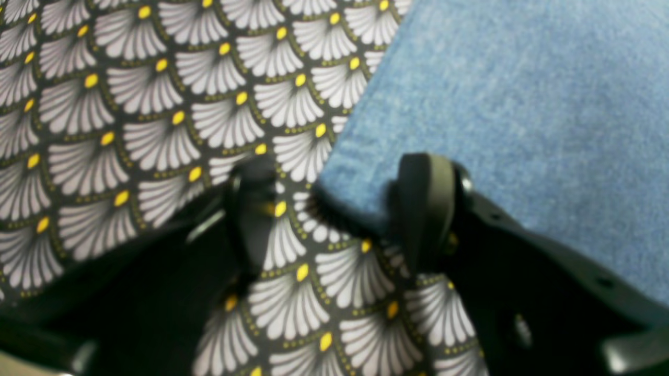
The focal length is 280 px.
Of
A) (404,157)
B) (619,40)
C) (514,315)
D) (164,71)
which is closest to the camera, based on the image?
(514,315)

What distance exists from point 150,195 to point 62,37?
8.8 cm

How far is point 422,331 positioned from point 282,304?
5.6 centimetres

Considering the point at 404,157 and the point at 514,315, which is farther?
the point at 404,157

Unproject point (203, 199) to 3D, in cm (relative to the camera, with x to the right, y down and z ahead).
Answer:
(-4.0, 0.2, 8.3)

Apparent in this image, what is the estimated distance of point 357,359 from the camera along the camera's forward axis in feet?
0.350

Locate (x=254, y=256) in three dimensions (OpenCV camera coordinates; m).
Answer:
(-0.028, 0.021, 0.092)

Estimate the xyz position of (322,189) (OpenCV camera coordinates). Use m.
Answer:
(-0.008, 0.000, 0.118)

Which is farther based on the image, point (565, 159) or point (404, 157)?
point (565, 159)

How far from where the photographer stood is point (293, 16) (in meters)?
0.142

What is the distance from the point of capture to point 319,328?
108 millimetres

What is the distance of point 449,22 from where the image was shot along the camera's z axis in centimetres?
14.8

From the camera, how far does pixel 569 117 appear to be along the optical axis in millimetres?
140

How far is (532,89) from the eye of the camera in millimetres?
142

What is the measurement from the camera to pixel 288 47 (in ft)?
0.452

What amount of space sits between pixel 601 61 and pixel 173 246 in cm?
21.6

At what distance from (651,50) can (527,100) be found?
0.306 feet

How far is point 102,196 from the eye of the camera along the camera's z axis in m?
0.112

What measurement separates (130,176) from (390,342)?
0.124 metres

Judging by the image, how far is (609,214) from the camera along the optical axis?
0.425 ft

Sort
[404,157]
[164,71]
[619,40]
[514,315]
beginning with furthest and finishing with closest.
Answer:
[619,40]
[164,71]
[404,157]
[514,315]

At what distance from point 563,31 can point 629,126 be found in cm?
6.1

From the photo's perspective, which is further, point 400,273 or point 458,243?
point 400,273
